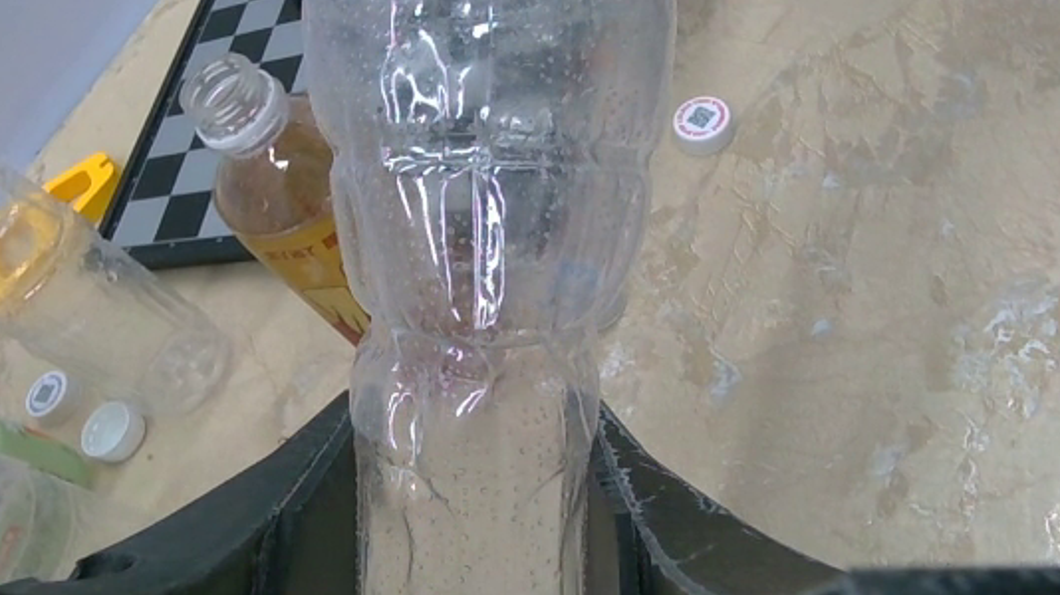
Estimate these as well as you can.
**Estimate, in the real 3D scene, the distance from the chessboard located at <165, 223> to the white cap located at <703, 119>. Round it.**
about 33 cm

**Set the gripper width for the white cap located at <703, 119>: how wide is it? Round it.**
about 3 cm

**Identify the one closer to the camera: the chessboard or the white cap located at <703, 119>.**
the white cap

